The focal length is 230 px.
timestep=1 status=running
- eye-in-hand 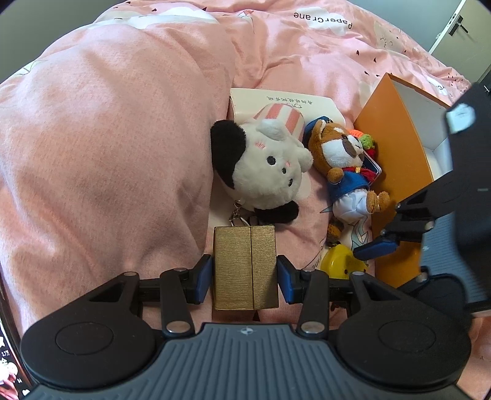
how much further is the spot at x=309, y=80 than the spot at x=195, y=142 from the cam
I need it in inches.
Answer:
6.8 inches
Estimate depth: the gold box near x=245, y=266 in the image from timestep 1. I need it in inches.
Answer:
5.6 inches
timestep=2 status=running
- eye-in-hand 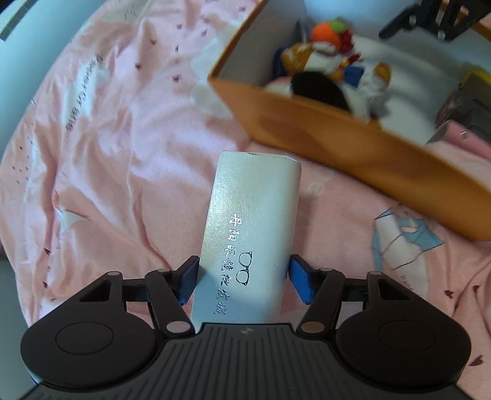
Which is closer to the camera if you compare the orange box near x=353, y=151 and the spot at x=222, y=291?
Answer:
the spot at x=222, y=291
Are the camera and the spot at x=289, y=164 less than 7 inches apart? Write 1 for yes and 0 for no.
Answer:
1
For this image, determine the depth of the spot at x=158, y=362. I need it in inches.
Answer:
1.8 inches
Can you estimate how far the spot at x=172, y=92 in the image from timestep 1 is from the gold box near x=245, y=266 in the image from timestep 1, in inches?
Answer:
5.1 inches
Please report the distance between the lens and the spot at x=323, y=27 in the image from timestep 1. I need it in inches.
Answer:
17.7 inches
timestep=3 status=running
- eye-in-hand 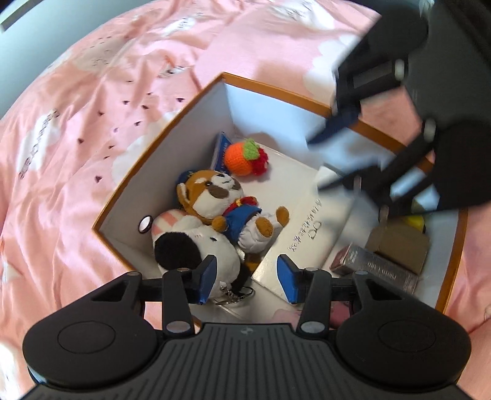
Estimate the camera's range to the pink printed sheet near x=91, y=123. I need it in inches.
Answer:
13.6 inches
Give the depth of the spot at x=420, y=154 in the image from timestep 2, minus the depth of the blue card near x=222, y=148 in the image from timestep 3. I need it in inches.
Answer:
-7.1 inches
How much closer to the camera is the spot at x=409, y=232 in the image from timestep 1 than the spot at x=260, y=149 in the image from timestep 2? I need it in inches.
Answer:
3.2 inches
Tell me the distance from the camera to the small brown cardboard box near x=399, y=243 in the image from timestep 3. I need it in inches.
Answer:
7.3 inches
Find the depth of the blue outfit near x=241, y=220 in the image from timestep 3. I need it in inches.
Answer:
8.7 inches
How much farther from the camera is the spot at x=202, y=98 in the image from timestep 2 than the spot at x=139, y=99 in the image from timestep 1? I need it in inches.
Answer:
4.7 inches
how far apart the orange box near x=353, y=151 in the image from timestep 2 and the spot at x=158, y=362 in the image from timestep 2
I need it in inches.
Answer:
6.5 inches
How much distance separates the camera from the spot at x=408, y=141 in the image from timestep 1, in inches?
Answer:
8.0 inches
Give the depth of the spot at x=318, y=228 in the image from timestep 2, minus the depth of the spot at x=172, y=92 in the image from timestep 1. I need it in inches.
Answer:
2.1 inches
